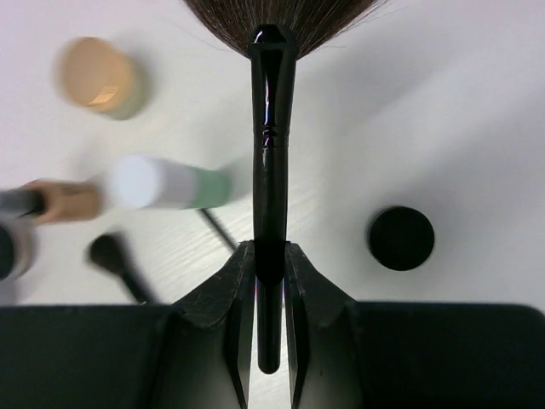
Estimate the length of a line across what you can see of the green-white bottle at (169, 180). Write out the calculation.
True size ≈ 2.9 cm
Endpoints: (169, 160), (169, 207)
Apparent size = 207 - 160 = 47 px
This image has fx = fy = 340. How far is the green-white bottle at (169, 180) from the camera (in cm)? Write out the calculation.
Distance = focal length * true size / apparent size = 340 * 2.9 / 47 = 21.0 cm
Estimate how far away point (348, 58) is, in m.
0.285
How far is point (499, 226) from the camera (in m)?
0.258
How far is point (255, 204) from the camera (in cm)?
13.6
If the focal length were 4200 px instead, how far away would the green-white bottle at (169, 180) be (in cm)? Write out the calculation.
Distance = focal length * true size / apparent size = 4200 * 2.9 / 47 = 259.1 cm
